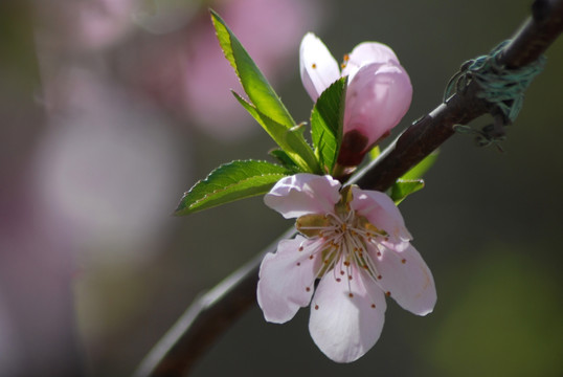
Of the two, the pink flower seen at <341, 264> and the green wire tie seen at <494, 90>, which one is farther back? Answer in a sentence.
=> That would be the pink flower.
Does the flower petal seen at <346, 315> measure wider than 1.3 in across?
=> No
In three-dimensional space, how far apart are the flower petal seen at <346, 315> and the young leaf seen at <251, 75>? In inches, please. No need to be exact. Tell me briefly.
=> 2 in or so.
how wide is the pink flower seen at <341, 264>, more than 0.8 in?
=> Yes
